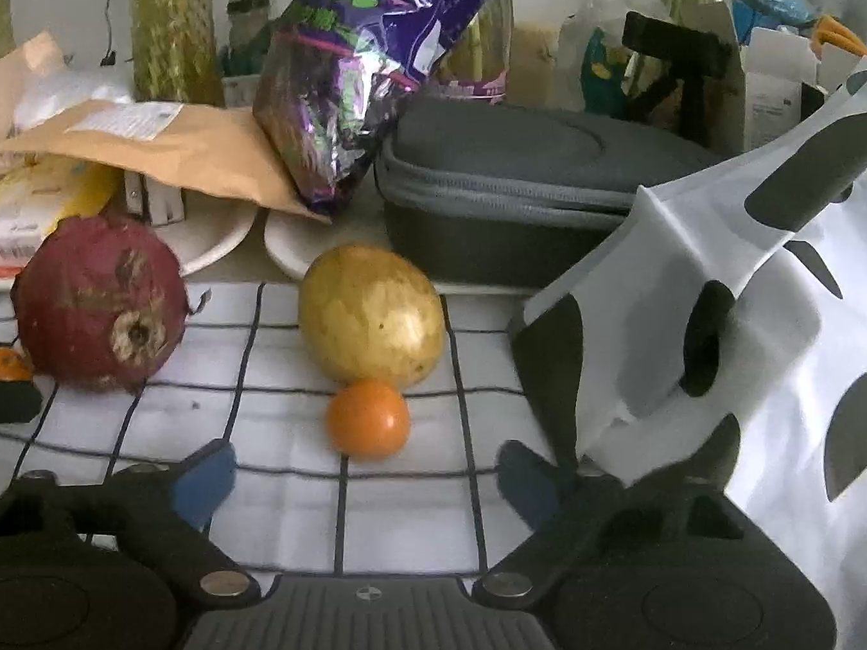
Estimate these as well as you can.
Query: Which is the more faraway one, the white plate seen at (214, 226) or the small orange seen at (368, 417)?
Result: white plate
